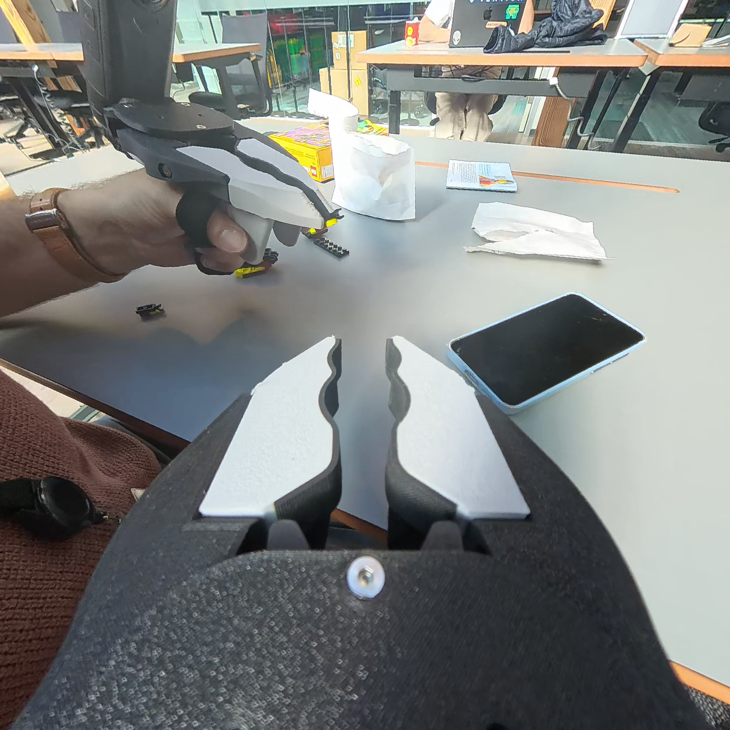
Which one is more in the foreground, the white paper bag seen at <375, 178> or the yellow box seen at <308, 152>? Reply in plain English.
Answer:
The white paper bag, I think.
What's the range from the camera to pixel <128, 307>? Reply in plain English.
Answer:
Looks like 301mm.
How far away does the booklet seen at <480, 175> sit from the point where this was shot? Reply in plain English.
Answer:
Roughly 498mm.
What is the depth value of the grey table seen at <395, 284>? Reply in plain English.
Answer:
Somewhere near 316mm.
